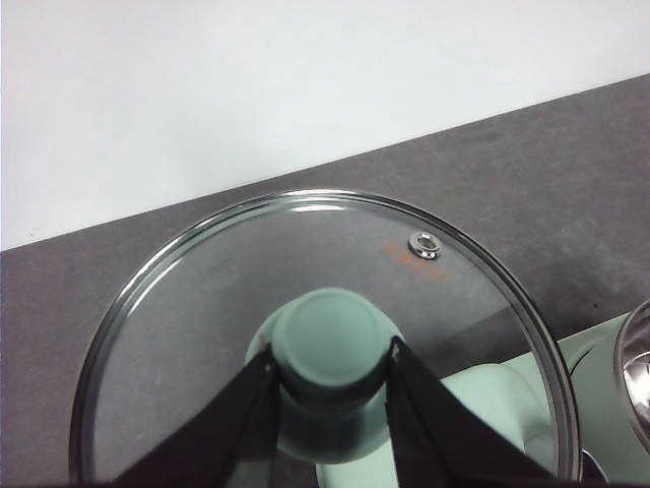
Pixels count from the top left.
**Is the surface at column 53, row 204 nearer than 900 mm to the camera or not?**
Yes.

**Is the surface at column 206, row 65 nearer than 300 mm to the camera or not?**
No.

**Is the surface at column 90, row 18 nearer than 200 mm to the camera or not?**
No.

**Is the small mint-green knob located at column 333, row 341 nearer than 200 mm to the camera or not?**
Yes.

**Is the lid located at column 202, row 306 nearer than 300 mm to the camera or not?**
Yes.

